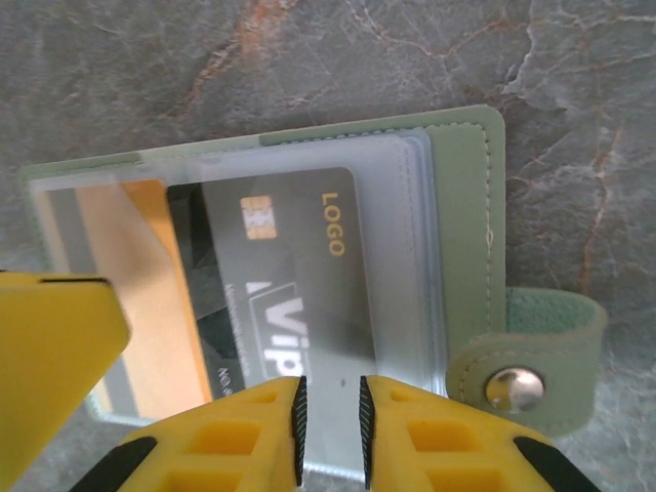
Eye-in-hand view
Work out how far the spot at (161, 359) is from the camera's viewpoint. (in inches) 5.2 inches.
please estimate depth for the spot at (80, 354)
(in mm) The depth is 79 millimeters.
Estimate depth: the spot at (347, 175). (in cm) Around 9.3 centimeters.
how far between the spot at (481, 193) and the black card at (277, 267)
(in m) Best guess: 0.053 meters.
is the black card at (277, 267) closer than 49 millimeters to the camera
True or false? False.
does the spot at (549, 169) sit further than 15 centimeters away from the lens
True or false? False.
